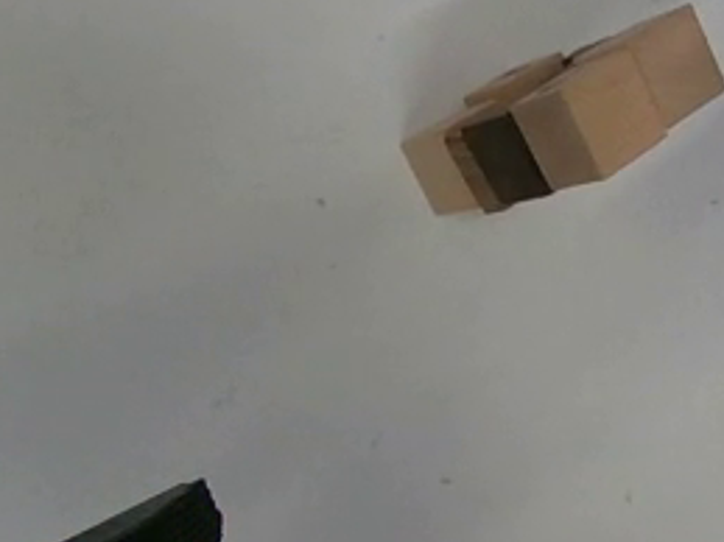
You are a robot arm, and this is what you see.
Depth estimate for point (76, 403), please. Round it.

around 0.36m

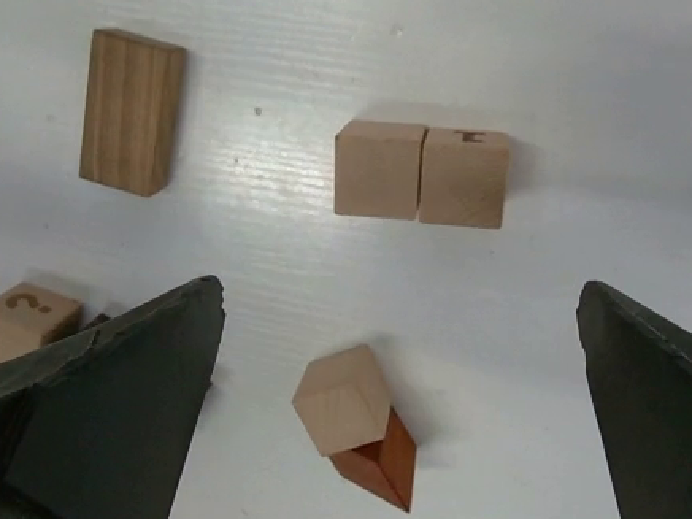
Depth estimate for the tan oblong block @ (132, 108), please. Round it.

around 0.24m

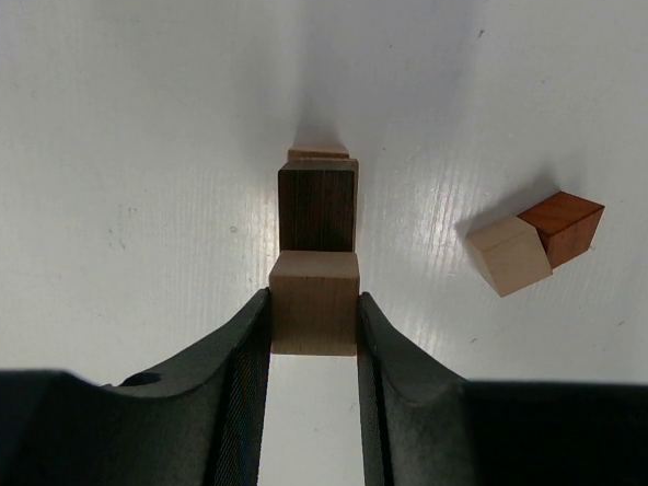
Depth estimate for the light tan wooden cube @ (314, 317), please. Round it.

around 0.14m

